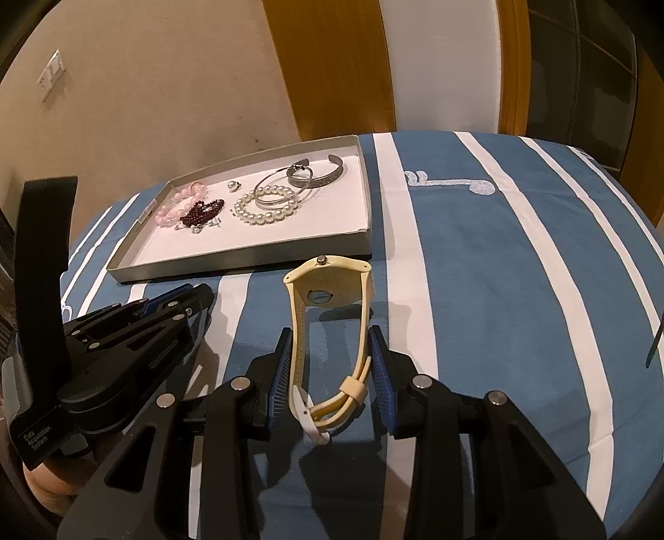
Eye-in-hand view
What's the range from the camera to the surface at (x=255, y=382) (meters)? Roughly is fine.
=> 0.08 meters.
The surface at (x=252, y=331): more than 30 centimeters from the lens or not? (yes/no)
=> No.
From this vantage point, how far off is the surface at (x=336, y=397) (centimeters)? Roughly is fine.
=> 10 centimeters.
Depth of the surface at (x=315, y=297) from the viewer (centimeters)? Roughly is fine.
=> 14 centimeters.
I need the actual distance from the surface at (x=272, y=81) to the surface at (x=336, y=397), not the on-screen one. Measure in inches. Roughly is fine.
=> 17 inches.
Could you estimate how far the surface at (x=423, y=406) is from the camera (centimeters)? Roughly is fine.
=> 7 centimeters.
